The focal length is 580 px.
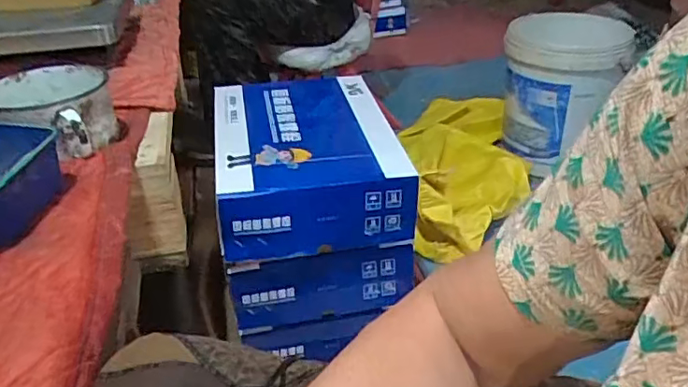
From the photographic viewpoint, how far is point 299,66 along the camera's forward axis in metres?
1.719

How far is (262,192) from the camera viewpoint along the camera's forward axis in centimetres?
80.9

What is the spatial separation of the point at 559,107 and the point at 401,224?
0.795 meters

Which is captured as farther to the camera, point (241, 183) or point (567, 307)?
point (241, 183)

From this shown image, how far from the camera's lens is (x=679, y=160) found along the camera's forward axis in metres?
0.237

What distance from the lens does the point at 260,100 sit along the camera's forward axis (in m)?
1.048

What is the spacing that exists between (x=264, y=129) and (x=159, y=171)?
0.891 ft

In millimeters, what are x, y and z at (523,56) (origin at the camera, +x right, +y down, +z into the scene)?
(441, -337, 1424)

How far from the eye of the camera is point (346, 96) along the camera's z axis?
42.72 inches

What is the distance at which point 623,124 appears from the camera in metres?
0.253

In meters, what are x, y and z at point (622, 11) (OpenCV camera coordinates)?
(1.146, -0.749, 2.383)

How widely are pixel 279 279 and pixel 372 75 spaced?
1.417 metres

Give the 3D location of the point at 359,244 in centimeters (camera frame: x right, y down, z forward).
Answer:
(2.3, 7.7, 87.5)

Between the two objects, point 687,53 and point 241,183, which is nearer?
point 687,53

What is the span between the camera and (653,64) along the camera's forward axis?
0.823 feet

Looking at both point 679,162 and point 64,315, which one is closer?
point 679,162

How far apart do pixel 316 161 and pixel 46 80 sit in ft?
1.244

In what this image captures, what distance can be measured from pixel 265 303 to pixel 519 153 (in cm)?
85.7

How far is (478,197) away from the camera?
4.694ft

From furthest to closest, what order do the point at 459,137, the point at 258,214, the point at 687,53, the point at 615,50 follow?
the point at 459,137 → the point at 615,50 → the point at 258,214 → the point at 687,53

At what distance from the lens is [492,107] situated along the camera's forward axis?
1837 millimetres

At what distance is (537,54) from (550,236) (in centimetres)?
122.5

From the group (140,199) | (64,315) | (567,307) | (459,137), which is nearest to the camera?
(567,307)
